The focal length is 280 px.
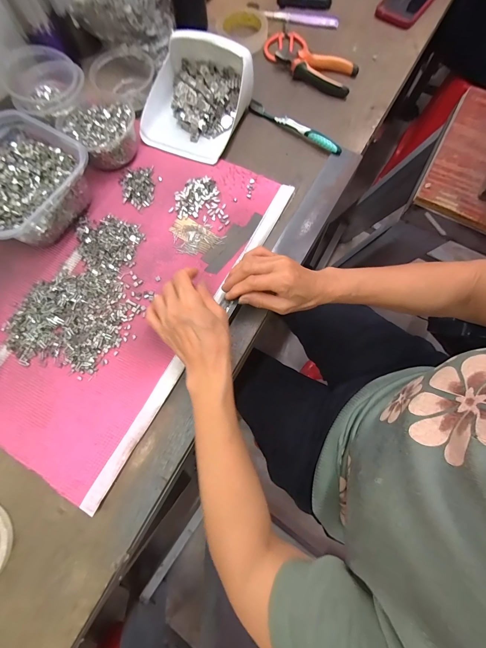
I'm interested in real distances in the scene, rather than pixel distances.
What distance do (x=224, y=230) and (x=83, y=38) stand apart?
48.8cm

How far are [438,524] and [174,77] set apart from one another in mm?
693

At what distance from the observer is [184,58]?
491mm

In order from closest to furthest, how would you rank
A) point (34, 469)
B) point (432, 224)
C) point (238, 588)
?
point (238, 588) → point (34, 469) → point (432, 224)

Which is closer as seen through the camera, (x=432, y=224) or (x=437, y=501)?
(x=437, y=501)

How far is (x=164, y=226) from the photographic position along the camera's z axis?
1.443ft

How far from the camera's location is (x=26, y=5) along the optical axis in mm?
437

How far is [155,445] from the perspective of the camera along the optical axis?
367 millimetres

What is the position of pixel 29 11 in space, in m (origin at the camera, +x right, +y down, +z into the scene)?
(-0.335, -0.490, 0.443)

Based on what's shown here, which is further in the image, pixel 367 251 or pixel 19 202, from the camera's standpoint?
pixel 367 251

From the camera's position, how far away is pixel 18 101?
1.402 ft

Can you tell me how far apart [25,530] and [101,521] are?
9.0 centimetres

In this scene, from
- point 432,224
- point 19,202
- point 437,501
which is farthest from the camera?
point 432,224

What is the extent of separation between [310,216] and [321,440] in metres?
0.363

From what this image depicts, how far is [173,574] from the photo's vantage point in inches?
36.29

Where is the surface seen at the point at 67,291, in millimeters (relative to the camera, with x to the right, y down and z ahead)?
(-255, -47, 408)

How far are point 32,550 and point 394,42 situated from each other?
1.016 m

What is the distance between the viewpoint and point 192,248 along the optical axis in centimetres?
42.9

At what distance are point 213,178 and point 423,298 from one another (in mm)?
360

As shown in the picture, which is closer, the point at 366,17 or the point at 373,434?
the point at 373,434

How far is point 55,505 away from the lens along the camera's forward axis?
0.348 metres

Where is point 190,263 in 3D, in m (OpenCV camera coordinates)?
(-0.079, -0.091, 0.424)

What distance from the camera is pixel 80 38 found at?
0.531 meters
